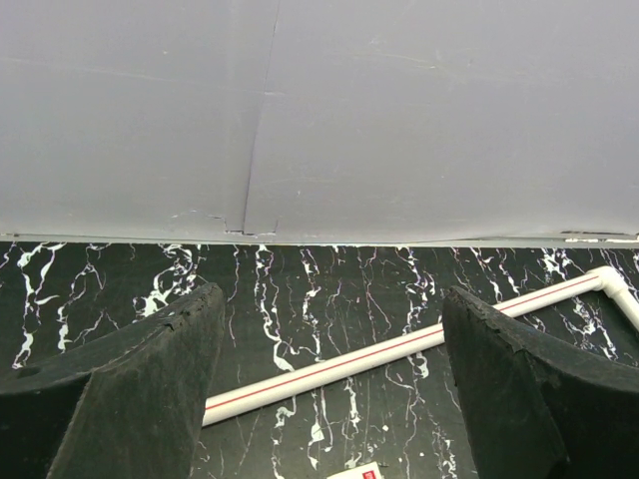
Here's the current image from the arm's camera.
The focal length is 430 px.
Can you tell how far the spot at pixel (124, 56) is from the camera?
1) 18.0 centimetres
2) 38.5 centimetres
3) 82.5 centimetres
2) 38.5 centimetres

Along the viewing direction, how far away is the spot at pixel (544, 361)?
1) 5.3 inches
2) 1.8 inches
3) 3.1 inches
3) 3.1 inches

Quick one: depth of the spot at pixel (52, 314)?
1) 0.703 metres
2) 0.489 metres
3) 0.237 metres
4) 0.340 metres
2) 0.489 metres

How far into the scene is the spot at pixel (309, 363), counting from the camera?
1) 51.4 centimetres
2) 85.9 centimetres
1) 51.4 centimetres

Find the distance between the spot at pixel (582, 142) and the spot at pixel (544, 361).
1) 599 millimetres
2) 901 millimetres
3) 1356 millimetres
1) 599 millimetres

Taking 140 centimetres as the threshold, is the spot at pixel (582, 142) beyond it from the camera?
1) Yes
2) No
2) No

